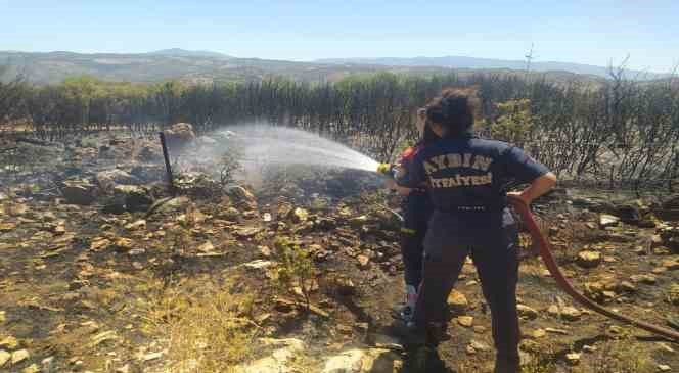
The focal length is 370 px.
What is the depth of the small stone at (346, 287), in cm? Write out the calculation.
Edge pixels: (337, 287), (356, 287)
Actual span: about 18.7 cm
Span in the image = 356 - 337 = 19 px
Depth = focal length * actual span / span in the image = 370 * 18.7 / 19 = 364.2 cm
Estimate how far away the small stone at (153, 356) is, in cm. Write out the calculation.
Edge pixels: (141, 358), (163, 353)
Actual span: about 16.0 cm
Span in the image = sqrt((163 - 141)^2 + (358 - 353)^2) = 23 px
Depth = focal length * actual span / span in the image = 370 * 16.0 / 23 = 257.4 cm
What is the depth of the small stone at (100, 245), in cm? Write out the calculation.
Edge pixels: (89, 248), (110, 240)
Actual span: about 27.9 cm
Span in the image = sqrt((110 - 89)^2 + (248 - 240)^2) = 22 px
Depth = focal length * actual span / span in the image = 370 * 27.9 / 22 = 469.2 cm
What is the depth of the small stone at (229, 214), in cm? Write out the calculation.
Edge pixels: (219, 212), (240, 217)
Actual span: about 33.1 cm
Span in the image = sqrt((240 - 219)^2 + (217 - 212)^2) = 22 px
Depth = focal length * actual span / span in the image = 370 * 33.1 / 22 = 556.7 cm
